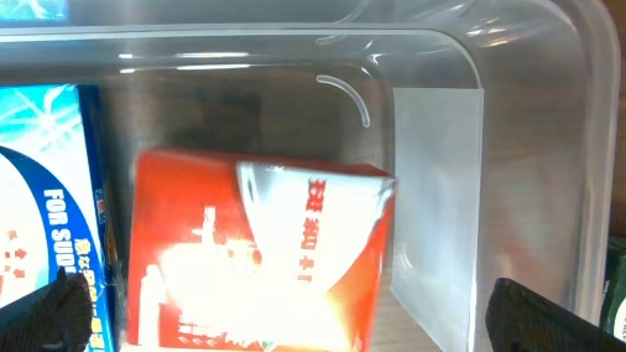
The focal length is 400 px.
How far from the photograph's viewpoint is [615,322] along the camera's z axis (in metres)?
0.191

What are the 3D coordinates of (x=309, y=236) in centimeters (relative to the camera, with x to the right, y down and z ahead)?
(-0.1, 1.9, 13.0)

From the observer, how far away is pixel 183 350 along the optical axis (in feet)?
0.446

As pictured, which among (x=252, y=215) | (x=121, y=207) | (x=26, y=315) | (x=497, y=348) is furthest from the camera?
(x=121, y=207)

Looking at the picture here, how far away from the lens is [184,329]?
0.134 meters

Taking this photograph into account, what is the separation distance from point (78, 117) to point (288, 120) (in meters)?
0.080

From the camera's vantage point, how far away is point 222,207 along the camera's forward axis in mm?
127

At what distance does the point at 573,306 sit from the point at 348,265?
0.198 ft

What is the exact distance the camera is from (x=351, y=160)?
18.0cm

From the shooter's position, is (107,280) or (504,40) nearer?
(504,40)

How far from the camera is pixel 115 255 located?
5.93 inches

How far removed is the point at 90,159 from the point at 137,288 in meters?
0.047

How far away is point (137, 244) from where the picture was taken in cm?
12.9

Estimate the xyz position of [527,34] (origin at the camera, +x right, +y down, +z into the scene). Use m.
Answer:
(0.047, -0.031, 0.090)

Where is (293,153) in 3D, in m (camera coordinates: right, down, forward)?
(-0.009, -0.010, 0.173)

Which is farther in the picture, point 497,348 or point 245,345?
point 245,345

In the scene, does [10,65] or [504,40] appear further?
[10,65]

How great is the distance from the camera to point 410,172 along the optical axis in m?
0.172

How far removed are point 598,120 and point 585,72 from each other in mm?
11

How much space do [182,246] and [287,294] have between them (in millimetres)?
38

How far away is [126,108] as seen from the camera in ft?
0.515

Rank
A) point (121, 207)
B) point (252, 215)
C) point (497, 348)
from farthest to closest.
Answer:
1. point (121, 207)
2. point (252, 215)
3. point (497, 348)

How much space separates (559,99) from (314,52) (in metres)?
0.100
